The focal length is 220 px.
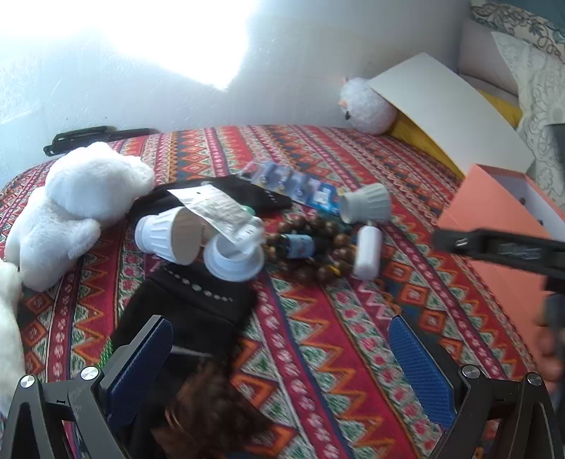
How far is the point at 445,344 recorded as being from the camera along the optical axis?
7.10 inches

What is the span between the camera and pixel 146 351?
7.1 cm

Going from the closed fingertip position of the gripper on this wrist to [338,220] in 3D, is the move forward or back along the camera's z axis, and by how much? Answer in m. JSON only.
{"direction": "forward", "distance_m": 0.159}

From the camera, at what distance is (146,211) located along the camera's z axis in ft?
0.820

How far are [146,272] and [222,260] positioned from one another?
89 millimetres

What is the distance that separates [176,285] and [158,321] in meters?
0.112

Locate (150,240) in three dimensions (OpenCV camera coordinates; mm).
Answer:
(-127, 4, 197)

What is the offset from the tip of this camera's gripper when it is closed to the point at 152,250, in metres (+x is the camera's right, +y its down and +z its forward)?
(-0.129, -0.020, 0.073)

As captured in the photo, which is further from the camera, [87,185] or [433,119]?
[433,119]

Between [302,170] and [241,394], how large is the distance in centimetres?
32.9

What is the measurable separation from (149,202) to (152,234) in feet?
0.277

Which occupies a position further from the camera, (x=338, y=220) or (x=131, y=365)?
(x=338, y=220)

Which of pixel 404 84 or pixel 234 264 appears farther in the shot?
pixel 404 84

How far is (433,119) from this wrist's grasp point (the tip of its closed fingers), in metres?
0.566

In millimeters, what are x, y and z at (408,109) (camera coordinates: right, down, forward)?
(321, -315, 429)

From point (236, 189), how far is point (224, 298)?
14.7 centimetres

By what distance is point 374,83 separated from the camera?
0.467 metres

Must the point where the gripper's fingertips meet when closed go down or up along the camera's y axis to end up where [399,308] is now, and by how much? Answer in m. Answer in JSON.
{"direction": "down", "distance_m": 0.044}

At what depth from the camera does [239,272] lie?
0.220 m

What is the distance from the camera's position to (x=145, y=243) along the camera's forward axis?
203 millimetres

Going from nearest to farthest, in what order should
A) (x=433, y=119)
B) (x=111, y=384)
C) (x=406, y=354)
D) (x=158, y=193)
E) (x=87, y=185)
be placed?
(x=111, y=384)
(x=406, y=354)
(x=87, y=185)
(x=158, y=193)
(x=433, y=119)

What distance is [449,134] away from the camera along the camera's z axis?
15.21 inches

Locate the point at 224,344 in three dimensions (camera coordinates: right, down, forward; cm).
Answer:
(-4.7, 9.1, 17.2)

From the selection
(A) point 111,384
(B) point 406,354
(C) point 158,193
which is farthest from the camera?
(C) point 158,193

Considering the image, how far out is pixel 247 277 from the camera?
223 millimetres

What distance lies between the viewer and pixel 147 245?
0.203 metres

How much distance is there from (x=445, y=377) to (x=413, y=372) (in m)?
0.021
